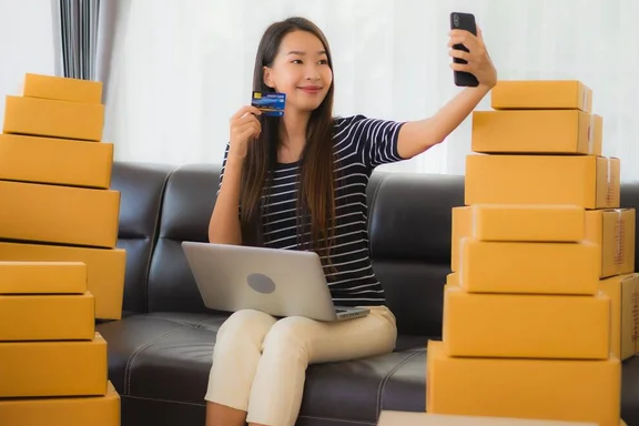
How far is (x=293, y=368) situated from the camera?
212 centimetres

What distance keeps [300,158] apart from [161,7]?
139 cm

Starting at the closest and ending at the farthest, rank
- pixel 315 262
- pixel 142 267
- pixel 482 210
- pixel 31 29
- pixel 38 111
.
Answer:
pixel 482 210 → pixel 315 262 → pixel 38 111 → pixel 142 267 → pixel 31 29

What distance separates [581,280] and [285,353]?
0.68 meters

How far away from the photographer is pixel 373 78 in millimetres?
3362

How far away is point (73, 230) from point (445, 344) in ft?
3.87

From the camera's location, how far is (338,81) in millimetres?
3399

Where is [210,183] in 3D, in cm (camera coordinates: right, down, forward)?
(-33, -9, 300)

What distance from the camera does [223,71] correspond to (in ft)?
11.8

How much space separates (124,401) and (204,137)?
1450 millimetres

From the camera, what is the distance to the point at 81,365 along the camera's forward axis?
2.04 metres

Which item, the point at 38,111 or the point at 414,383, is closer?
the point at 414,383

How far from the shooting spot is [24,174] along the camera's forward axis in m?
2.55

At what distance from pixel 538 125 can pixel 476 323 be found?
0.57 meters

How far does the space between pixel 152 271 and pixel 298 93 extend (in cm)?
81

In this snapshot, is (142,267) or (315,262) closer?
(315,262)

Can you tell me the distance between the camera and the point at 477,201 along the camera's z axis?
2.16 meters

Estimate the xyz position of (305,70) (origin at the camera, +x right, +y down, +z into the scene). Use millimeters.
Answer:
(-35, -362, 2530)

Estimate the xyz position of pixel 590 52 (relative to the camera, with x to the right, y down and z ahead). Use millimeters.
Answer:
(844, -499, 3097)

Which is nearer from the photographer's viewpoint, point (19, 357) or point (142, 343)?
point (19, 357)

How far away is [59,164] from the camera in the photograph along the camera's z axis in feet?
8.38

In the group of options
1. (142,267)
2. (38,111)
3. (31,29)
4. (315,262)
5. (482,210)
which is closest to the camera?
(482,210)

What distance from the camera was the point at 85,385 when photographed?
2.05 meters
